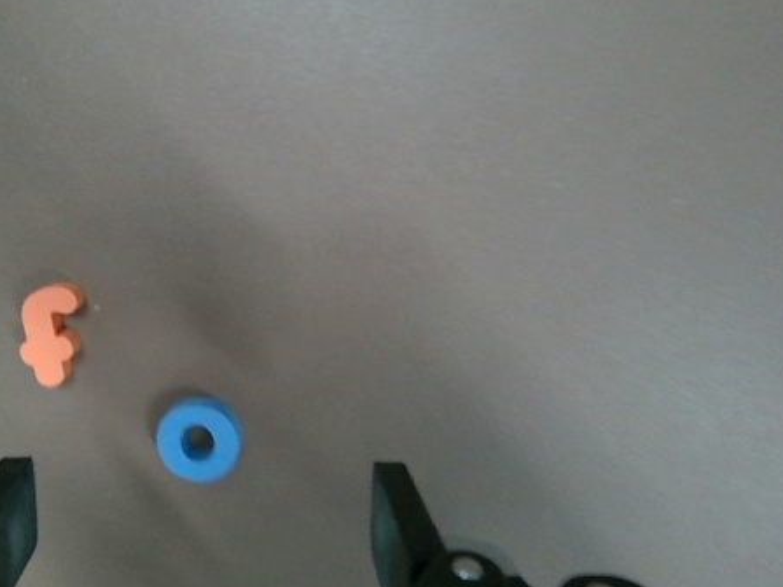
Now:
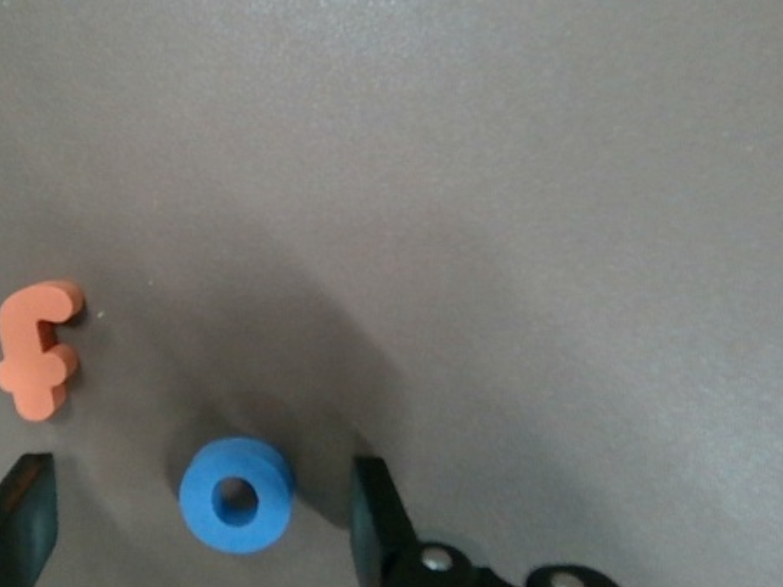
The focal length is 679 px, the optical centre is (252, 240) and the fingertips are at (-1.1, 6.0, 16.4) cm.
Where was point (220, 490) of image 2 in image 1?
[187, 435]
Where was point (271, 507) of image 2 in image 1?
[225, 447]
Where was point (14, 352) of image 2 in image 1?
[34, 335]
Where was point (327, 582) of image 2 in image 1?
[269, 506]
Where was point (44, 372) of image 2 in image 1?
[57, 350]
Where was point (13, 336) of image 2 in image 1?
[33, 324]
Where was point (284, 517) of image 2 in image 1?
[234, 455]
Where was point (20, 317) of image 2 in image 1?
[38, 309]
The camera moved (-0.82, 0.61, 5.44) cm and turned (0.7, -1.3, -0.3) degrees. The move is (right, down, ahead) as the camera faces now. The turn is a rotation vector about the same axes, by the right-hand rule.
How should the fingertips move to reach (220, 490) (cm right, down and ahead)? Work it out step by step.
Match in image 1: (187, 435)
Lens distortion: small
Without the rotation = (187, 435) rotated by (-0.7, 1.3, 0.3) degrees = (201, 443)
Disparity in y = 443 - 490 = -47 px
Pixels from centre = 443 - 240 = 203 px
Depth = (focal length × move down - pixels from centre × move ahead) / disparity = (679 × 0.61 - 203 × 5.44) / (-47) = (414.19 - 1104.32) / (-47) = -690.13 / (-47) = 14.7 cm
Right of the camera = (x - centre x) × depth / focal length = (220 - 252) × 14.7 / 679 = -0.7 cm
Down from the camera = (y - centre y) × depth / focal length = (490 - 240) × 14.7 / 679 = 5.4 cm
From the fingertips = (right, down, depth) - fingertips = (-0.7, 5.4, 14.7) - (-1.1, 6.0, 16.4) = (0.4, -0.6, -1.7) cm
If I closed now, would that point be between the fingertips? yes
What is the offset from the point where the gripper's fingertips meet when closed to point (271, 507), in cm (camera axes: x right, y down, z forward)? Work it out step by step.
Match in image 1: (225, 447)
Lens distortion: small
Without the rotation = (225, 447) rotated by (-0.7, 1.3, 0.3) degrees = (239, 456)
Disparity in y = 456 - 507 = -51 px
Pixels from centre = 456 - 240 = 216 px
Depth = (focal length × move down - pixels from centre × move ahead) / disparity = (679 × 0.61 - 216 × 5.44) / (-51) = (414.19 - 1175.04) / (-51) = -760.85 / (-51) = 14.9 cm
Right of the camera = (x - centre x) × depth / focal length = (271 - 252) × 14.9 / 679 = 0.4 cm
Down from the camera = (y - centre y) × depth / focal length = (507 - 240) × 14.9 / 679 = 5.9 cm
From the fingertips = (right, down, depth) - fingertips = (0.4, 5.9, 14.9) - (-1.1, 6.0, 16.4) = (1.5, -0.1, -1.5) cm
If I closed now, would that point be between the fingertips? yes
